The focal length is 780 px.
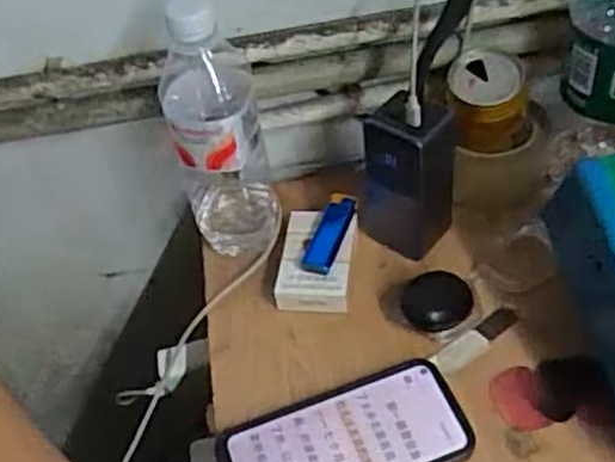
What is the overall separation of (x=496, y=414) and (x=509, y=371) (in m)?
0.038

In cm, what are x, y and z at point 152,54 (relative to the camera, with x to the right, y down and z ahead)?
(-12.0, -13.6, 61.0)

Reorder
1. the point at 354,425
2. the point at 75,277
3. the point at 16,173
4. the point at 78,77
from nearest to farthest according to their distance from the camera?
the point at 354,425, the point at 78,77, the point at 16,173, the point at 75,277

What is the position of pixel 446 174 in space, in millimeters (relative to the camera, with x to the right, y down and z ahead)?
(118, -48, 666)

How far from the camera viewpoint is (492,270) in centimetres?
62.4

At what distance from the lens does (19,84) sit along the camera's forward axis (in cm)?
61.1

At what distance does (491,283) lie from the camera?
0.619 m

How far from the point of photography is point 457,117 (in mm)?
612

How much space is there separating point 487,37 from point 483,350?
0.869 feet

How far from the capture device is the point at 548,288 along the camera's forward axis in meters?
0.619

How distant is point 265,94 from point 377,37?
0.104 metres

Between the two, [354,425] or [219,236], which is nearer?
[354,425]

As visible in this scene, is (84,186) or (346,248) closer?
(346,248)

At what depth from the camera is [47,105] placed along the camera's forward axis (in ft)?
2.049

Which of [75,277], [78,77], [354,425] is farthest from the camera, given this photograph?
[75,277]

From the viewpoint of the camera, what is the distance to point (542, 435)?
533 millimetres

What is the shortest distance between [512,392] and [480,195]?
0.628 ft

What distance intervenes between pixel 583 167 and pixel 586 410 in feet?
0.555

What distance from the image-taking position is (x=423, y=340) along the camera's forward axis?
59.1cm

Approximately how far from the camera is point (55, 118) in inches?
24.93

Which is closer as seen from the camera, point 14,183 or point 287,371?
point 287,371

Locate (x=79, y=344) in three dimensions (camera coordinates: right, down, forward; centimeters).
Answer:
(-25.3, 12.6, 87.7)

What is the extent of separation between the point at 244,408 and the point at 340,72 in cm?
28.4
